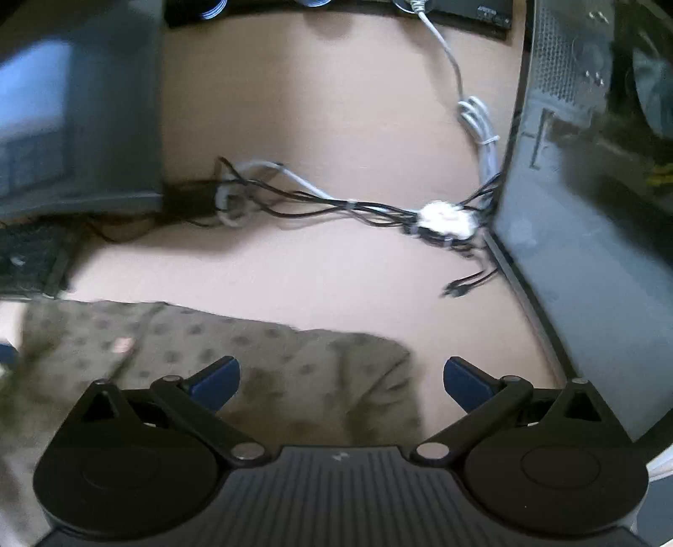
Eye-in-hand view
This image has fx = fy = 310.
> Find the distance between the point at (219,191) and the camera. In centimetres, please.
Around 39.3 cm.
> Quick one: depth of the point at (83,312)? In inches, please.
Around 7.2 in.
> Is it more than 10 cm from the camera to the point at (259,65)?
Yes.
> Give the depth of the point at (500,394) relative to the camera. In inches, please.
Around 3.1 in.
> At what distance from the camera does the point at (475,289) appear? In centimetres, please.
Around 33.8 cm.
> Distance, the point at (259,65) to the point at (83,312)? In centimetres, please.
Around 38.7 cm.
